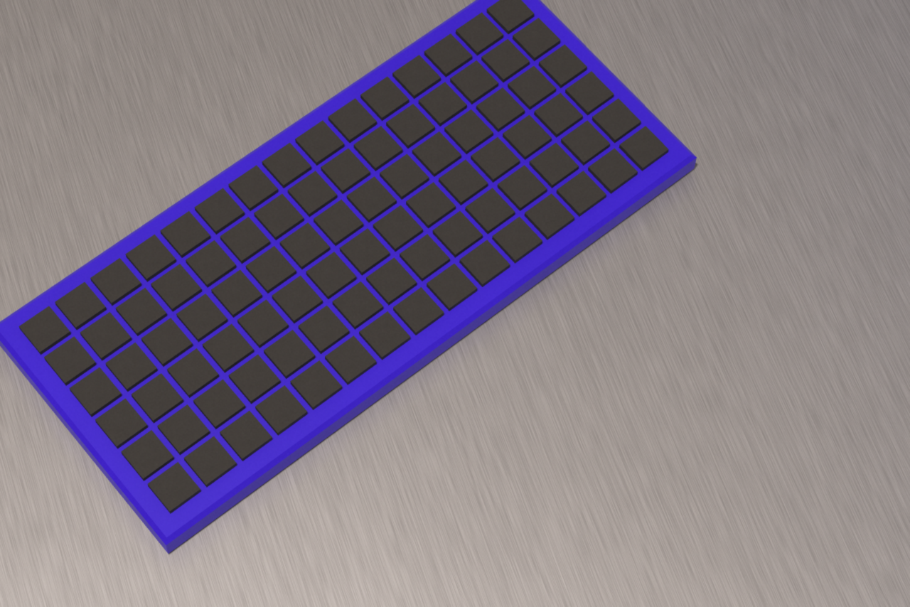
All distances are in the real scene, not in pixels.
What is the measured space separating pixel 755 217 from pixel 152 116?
28.4 cm

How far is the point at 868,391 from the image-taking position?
0.997 meters

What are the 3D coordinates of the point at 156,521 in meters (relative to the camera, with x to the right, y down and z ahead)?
(-0.126, 0.092, 0.947)

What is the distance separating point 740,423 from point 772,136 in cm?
14.8

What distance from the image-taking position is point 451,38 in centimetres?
105.5

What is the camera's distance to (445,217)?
3.331ft

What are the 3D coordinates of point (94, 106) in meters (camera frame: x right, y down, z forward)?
(-0.168, -0.092, 1.053)

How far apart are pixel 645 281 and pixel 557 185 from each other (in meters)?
0.059

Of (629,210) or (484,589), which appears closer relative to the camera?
(484,589)

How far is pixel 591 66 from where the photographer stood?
3.456 feet

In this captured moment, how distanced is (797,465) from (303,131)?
0.886 ft

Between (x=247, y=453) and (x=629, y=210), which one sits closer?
(x=247, y=453)

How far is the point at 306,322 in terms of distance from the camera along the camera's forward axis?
987mm

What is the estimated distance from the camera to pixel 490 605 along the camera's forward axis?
0.948 m

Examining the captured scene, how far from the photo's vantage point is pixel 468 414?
988mm

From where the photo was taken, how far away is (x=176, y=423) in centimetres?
96.4

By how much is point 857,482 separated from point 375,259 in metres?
0.232

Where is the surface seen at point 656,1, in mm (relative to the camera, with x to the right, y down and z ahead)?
(97, -146, 1087)

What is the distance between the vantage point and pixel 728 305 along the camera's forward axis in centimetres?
101.5

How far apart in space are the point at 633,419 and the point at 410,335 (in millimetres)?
105
